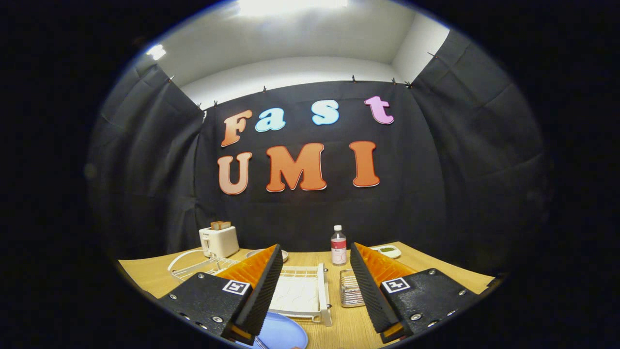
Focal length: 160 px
Operator: How far does the camera sit from the white tray near x=388, y=250? Give it in cm.
Robot: Maybe 56.9 cm.
Operator: What distance is the white dish rack near x=305, y=293 from the camera at? Give it in cm.
Robot: Close to 32.1 cm.
Operator: Nearer to camera: the surface at x=341, y=140, or the white toaster near x=219, y=240?
Robot: The white toaster near x=219, y=240 is in front.
